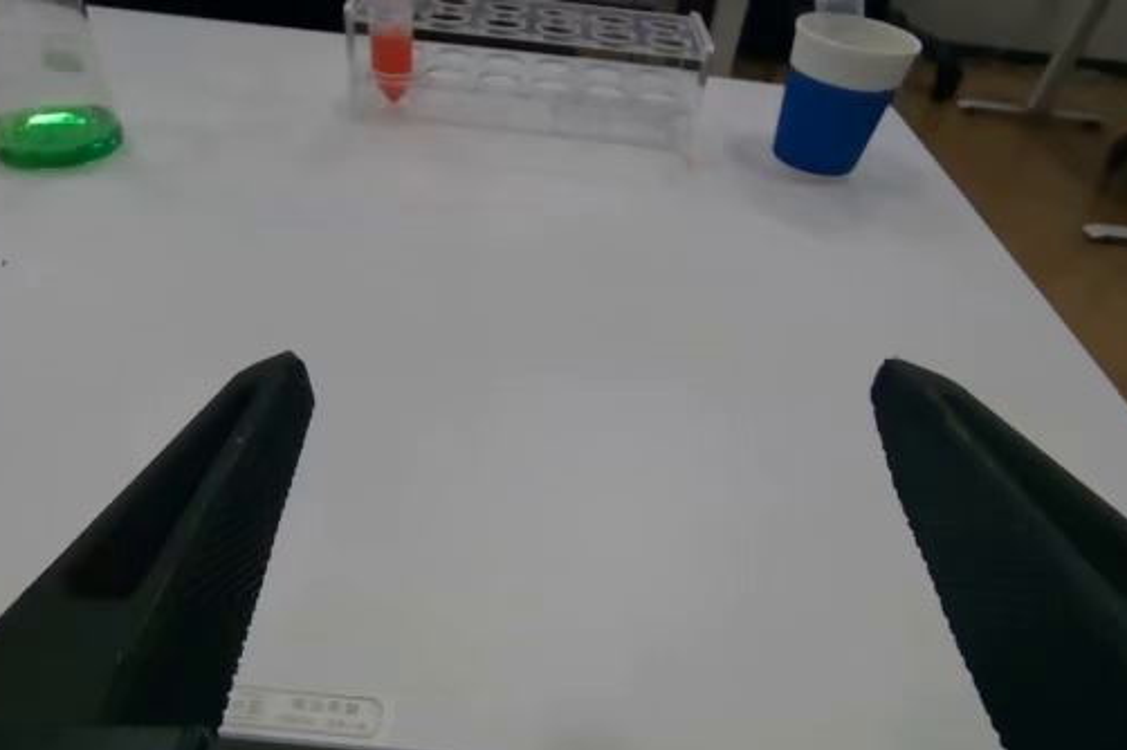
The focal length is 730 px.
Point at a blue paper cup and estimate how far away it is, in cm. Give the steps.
Position in the image: (854, 52)
Opposite edges: (786, 85), (888, 104)
Size in pixels = √((888 − 786)² + (104 − 85)²) = 104 px
Real size ≈ 6.4 cm
Depth = focal length × real size ÷ size in pixels = 730 × 6.4 ÷ 104 = 44.9 cm
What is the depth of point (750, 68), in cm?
279.5
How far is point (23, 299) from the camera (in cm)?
33.6
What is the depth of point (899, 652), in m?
0.249
